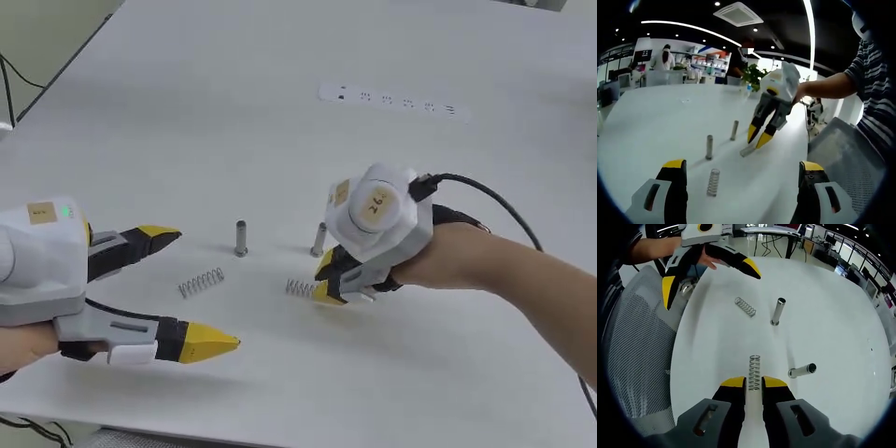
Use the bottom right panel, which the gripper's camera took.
Judging by eye, the spot at 772,289 is 22.3 centimeters from the camera.
Relative to the camera, the pins at 777,311 sit at a depth of 14.4 centimeters.
The straight-line distance between the pins at 777,311 and the spot at 759,277 is 7.4 centimeters.
